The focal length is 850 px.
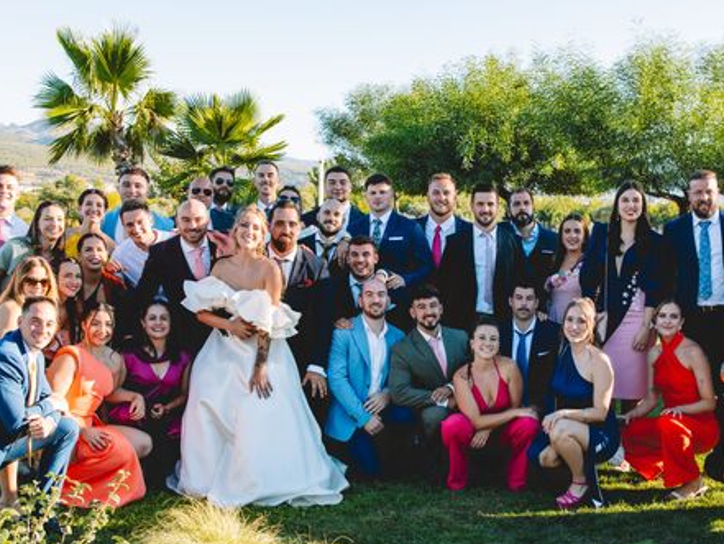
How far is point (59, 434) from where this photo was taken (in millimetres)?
5404

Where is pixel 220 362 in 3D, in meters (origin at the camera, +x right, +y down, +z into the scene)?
(-1.05, 0.68, 6.43)

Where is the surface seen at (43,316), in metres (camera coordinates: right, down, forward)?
(-1.88, 0.26, 5.16)

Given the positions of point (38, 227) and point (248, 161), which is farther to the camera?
point (248, 161)

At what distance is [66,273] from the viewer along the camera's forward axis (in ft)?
20.4

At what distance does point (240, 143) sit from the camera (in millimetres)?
18346

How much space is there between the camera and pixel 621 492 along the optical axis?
20.4 ft

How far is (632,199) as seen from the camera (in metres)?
6.69

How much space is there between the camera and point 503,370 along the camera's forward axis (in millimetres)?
6453

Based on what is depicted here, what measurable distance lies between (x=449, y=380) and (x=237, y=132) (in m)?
12.5

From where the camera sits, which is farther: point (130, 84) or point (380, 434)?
point (130, 84)

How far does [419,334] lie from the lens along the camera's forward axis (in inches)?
266

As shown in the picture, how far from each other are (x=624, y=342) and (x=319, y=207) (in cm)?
295

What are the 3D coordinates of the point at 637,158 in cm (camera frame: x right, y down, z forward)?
(719, -296, 2198)

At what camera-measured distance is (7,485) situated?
5.34 metres

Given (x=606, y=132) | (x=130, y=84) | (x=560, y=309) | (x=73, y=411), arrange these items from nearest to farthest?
(x=73, y=411), (x=560, y=309), (x=130, y=84), (x=606, y=132)

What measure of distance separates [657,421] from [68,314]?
173 inches

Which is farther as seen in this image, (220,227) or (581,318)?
(220,227)

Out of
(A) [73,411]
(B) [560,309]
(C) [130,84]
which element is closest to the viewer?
(A) [73,411]

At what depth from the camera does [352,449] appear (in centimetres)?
681

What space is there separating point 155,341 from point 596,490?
344 cm

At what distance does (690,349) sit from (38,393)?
4532 millimetres

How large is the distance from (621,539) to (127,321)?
12.9 ft
